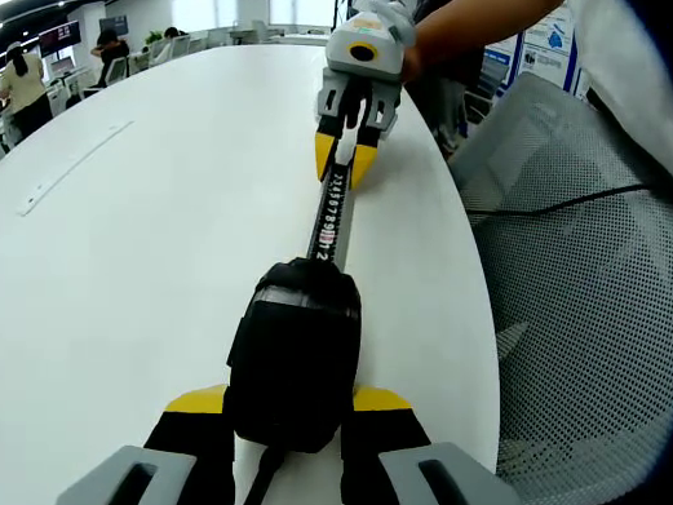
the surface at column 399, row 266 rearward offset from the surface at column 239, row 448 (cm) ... 10.9
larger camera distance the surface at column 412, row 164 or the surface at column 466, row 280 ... surface at column 412, row 164
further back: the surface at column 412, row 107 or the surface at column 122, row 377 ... surface at column 412, row 107
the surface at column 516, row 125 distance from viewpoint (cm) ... 27.8
